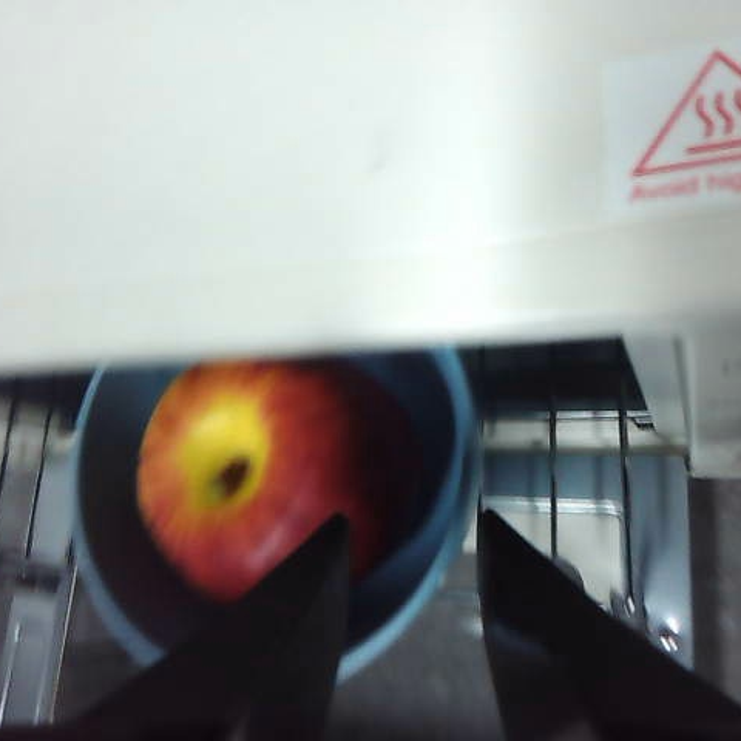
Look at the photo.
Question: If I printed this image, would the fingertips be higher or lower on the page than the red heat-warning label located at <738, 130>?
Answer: lower

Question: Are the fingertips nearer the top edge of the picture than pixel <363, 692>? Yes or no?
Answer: yes

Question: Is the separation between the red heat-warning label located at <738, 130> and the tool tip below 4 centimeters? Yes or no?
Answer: no

